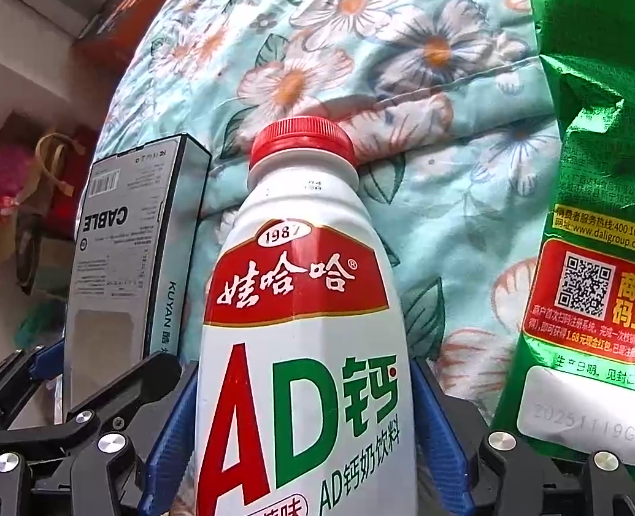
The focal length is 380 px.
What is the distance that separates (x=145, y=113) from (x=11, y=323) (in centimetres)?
136.5

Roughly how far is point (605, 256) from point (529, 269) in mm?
27

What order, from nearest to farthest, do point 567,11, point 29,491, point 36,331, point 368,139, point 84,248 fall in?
point 29,491
point 567,11
point 368,139
point 84,248
point 36,331

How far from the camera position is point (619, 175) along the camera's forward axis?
79mm

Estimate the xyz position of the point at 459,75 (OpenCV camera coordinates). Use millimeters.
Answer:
(56, -72, 128)

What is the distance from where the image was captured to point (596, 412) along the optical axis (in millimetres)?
68

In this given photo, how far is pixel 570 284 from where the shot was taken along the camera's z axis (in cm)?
8.4

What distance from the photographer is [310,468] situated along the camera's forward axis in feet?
0.226

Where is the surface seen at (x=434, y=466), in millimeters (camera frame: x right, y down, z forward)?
(29, 51, 79)

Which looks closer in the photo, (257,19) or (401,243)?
(401,243)

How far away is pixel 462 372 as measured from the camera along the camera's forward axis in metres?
0.106

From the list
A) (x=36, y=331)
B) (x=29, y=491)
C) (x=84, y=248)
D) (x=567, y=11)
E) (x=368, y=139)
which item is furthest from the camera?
(x=36, y=331)

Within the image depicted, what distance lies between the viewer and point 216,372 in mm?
83

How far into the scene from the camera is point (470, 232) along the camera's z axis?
0.384 feet

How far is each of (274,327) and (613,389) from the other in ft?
0.282

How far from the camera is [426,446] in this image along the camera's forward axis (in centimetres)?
8.6

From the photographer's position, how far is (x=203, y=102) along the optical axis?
0.196 meters

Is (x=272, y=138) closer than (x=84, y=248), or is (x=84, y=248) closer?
(x=272, y=138)

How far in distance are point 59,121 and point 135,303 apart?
3.911 feet

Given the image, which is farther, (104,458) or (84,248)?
(84,248)

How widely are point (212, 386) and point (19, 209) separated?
3.908 ft

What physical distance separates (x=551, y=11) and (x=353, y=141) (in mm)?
94

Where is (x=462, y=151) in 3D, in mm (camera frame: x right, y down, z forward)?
(53, -39, 126)
